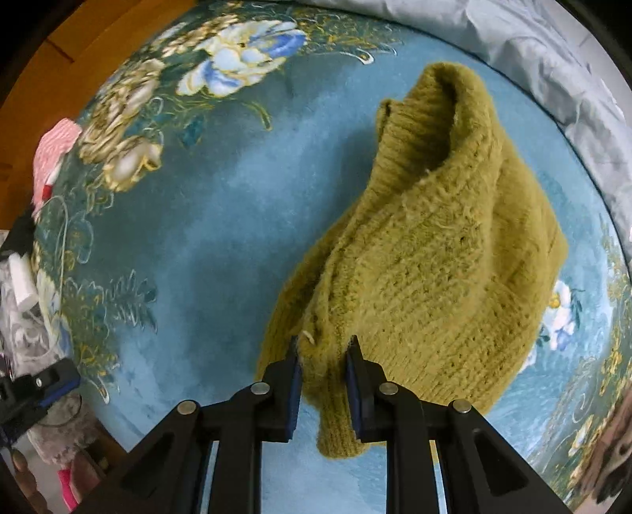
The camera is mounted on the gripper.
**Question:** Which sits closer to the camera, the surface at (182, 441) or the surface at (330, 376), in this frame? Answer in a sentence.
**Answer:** Of the two, the surface at (182, 441) and the surface at (330, 376), the one nearest the camera is the surface at (182, 441).

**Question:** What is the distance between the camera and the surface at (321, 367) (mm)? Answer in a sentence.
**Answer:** The camera sees the surface at (321, 367) at a depth of 94 mm.

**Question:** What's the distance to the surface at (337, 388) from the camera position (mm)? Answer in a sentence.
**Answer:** Measured from the camera, the surface at (337, 388) is 96 mm away.

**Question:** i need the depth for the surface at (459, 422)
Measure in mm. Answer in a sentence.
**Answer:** The camera's distance to the surface at (459, 422) comes out to 52 mm.

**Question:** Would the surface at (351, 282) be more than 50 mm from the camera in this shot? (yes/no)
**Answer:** Yes.

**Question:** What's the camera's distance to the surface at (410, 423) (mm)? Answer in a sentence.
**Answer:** The surface at (410, 423) has a depth from the camera of 52 mm.

